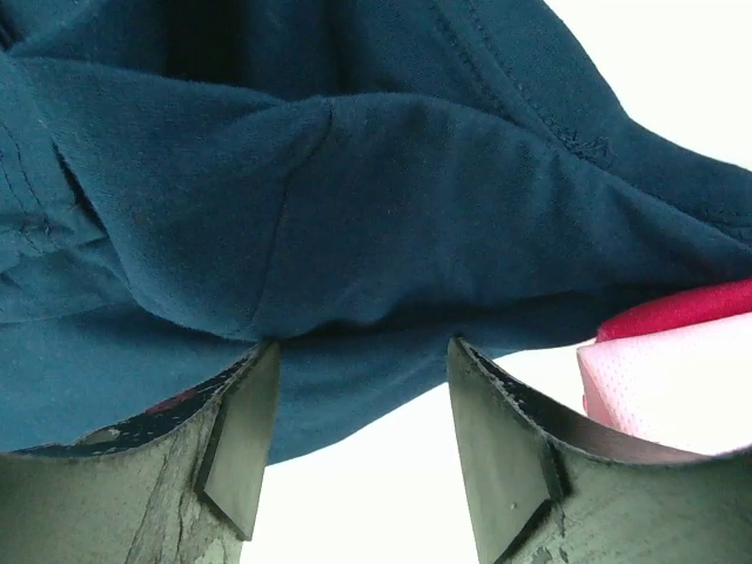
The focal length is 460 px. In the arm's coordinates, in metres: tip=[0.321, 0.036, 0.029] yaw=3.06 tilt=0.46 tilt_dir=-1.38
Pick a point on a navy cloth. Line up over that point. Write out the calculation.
Navy cloth: at (358, 182)
Spot straight below the gripper: (364, 348)
Offset right in the image: about 0.001 m
Offset up in the image: about 0.055 m
Image right, in the arm's axes = (cos(yaw), sin(yaw)) = (cos(3.06), sin(3.06)) = (-0.997, 0.082)
Image up, in the arm's axes = (-sin(yaw), cos(yaw)) = (-0.082, -0.997)
Move = offset right * image right + offset up * image up = 0.001 * (-0.997, 0.082) + 0.055 * (-0.082, -0.997) = (-0.006, -0.055) m
New position = tip + move = (0.321, 0.036) + (-0.006, -0.055) = (0.315, -0.019) m
Distance to move = sqrt((-0.006)^2 + (-0.055)^2) = 0.055 m
Lined up before the move (within 0.02 m)? 0.055 >= 0.02, so no
